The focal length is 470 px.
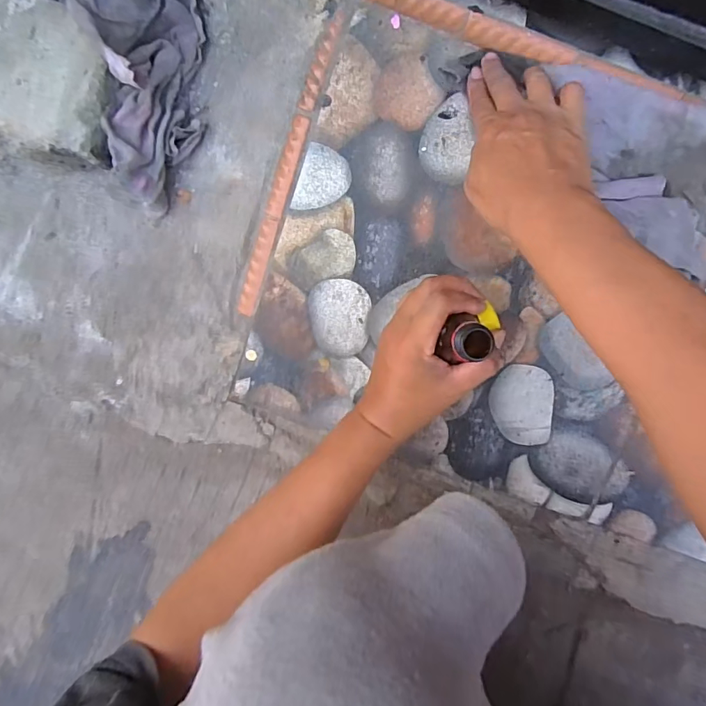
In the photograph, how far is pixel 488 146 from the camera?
323 mm

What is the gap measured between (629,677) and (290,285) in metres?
0.581

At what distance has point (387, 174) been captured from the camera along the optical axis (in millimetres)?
416

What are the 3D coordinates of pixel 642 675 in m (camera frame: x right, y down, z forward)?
(0.330, 0.358, 0.559)

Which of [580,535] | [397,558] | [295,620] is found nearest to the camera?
[295,620]

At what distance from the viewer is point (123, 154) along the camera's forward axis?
1.428 ft

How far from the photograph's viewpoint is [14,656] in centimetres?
56.0

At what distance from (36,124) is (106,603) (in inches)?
19.07

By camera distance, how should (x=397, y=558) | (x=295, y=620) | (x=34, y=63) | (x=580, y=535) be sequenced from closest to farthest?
1. (x=295, y=620)
2. (x=397, y=558)
3. (x=34, y=63)
4. (x=580, y=535)

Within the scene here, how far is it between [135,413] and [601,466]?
1.589 feet

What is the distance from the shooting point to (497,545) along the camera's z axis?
238 mm

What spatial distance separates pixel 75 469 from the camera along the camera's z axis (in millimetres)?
529

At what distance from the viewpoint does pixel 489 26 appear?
14.07 inches

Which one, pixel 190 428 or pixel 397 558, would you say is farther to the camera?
pixel 190 428

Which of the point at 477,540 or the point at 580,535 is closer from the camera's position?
the point at 477,540

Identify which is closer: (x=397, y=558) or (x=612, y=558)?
(x=397, y=558)

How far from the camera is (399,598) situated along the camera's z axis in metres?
0.211

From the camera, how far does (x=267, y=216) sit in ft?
1.456

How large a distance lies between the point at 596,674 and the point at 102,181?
2.519 feet

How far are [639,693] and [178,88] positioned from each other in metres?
0.823

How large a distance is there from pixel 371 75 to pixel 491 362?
0.272 m

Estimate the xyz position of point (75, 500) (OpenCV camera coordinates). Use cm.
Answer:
(-28.2, 14.6, 53.2)

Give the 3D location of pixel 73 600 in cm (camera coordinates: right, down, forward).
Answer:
(-28.7, 25.1, 55.0)
